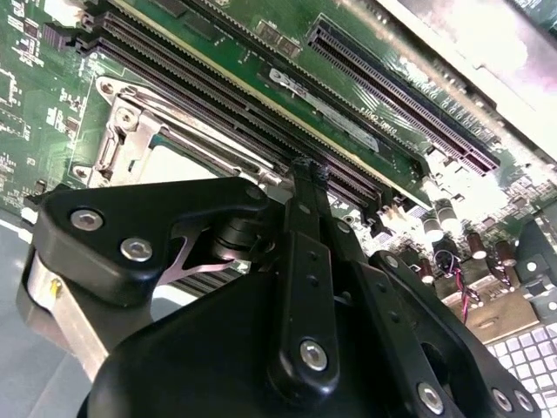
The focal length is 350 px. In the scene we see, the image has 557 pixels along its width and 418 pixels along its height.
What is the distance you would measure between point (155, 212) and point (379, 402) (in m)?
0.06

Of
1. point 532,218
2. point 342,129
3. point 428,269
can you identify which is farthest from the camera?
point 428,269

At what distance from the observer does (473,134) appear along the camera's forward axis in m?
0.14

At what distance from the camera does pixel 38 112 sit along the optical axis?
6.20 inches

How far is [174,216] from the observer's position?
8.6cm

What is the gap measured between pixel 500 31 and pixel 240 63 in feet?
0.24

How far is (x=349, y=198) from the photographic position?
0.16m

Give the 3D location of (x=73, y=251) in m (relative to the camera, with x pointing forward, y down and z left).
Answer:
(0.067, 0.009, 0.040)

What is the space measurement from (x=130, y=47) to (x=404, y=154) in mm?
116

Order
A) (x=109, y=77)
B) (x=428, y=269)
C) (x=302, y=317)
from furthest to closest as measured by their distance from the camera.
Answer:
(x=428, y=269) > (x=109, y=77) > (x=302, y=317)

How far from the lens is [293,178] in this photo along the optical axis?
13.4 cm

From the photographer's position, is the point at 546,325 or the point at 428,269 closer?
the point at 546,325

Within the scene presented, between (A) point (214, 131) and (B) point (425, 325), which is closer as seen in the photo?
(B) point (425, 325)

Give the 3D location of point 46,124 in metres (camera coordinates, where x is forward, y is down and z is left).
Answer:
(0.161, -0.039, 0.109)

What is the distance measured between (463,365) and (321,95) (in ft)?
0.32

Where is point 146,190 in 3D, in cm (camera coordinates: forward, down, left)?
(9.0, -0.4, 3.4)

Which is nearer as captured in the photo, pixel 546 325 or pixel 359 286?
pixel 359 286

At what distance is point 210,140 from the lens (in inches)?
5.99

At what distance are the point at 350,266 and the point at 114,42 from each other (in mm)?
117

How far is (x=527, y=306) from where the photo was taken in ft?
0.52

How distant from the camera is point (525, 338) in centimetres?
15.5

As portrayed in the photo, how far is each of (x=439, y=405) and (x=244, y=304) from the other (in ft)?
0.14

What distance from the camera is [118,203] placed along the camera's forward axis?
8.1 cm
